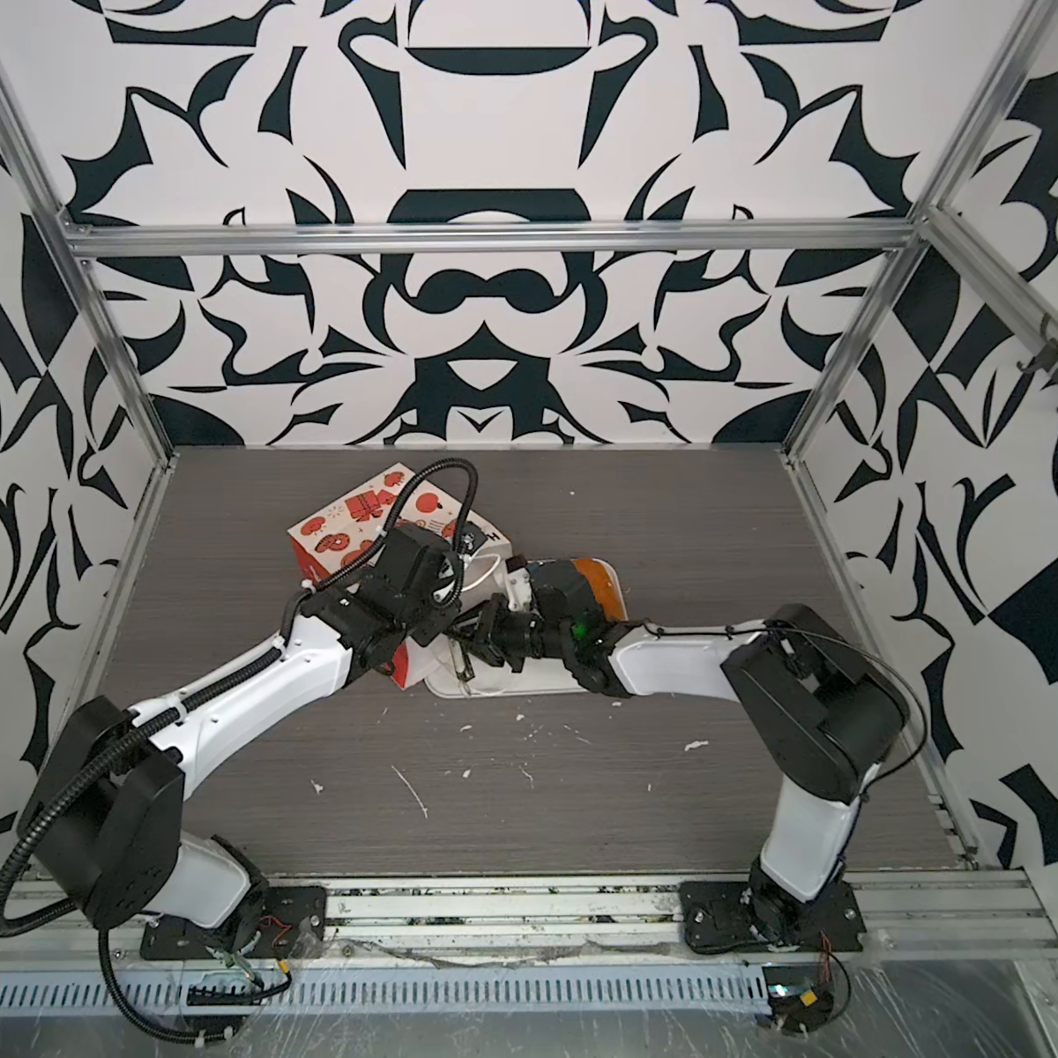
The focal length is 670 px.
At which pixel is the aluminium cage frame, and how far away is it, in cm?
(912, 231), 93.4 cm
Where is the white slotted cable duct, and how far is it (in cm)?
(378, 987), 71.4 cm
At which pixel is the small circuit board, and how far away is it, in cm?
(793, 993), 71.9 cm
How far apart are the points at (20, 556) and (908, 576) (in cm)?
123.5
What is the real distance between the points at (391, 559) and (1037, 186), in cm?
85.5
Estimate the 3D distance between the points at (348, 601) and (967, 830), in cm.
86.0
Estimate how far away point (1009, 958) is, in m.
0.730
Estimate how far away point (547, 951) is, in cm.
73.5
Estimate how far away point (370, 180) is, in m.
0.904
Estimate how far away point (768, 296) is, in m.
1.049
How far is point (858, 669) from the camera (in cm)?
52.1
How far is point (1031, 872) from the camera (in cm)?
77.8
